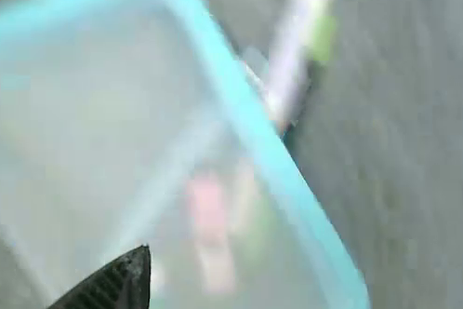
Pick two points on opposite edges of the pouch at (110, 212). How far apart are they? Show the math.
Physical size ≈ 14.7 cm
Endpoints: (24, 267), (267, 114)
Apparent size = √((267 - 24)² + (267 - 114)²) = 287 px
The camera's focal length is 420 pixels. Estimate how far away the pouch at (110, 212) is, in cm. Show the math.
Distance = focal length × physical size / apparent size = 420 × 14.7 / 287 = 21.5 cm
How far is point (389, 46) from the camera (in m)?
0.234
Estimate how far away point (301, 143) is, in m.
0.227
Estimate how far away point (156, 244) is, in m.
0.217
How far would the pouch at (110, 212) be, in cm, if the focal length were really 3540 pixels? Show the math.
Distance = focal length × physical size / apparent size = 3540 × 14.7 / 287 = 181.3 cm
